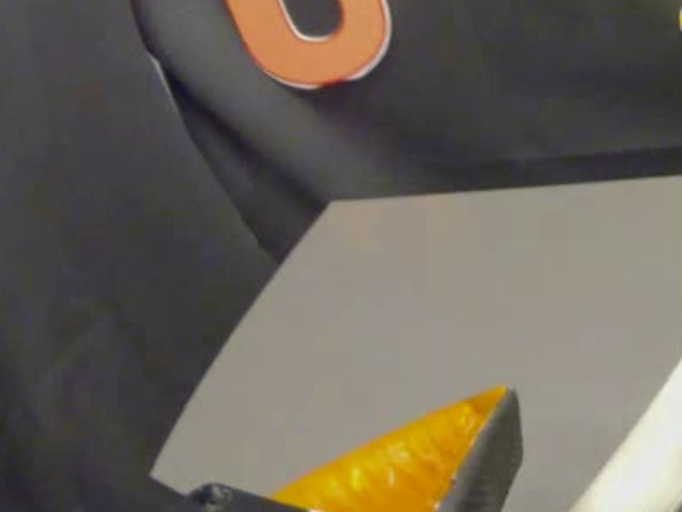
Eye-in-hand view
Question: The point at 460,302 and the point at 646,141: which is further from the camera?
Answer: The point at 646,141, I'd say.

Question: The point at 460,435 and the point at 328,188: which is further from the camera?
Answer: The point at 328,188, I'd say.

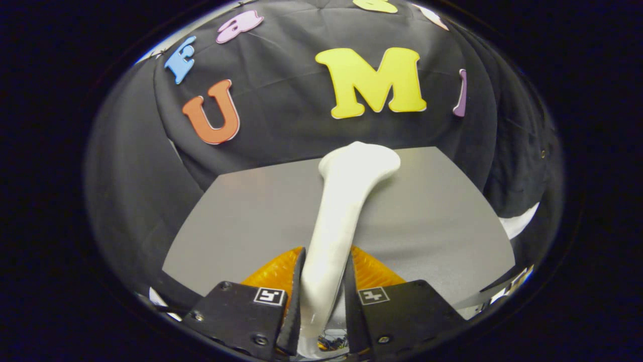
Question: The black cloth wall at 281,100 and the grey bench at 241,216: which is further from the camera?
Answer: The black cloth wall, I'd say.

Question: The point at 323,148 and the point at 262,193: which is further from the camera?
Answer: The point at 323,148, I'd say.

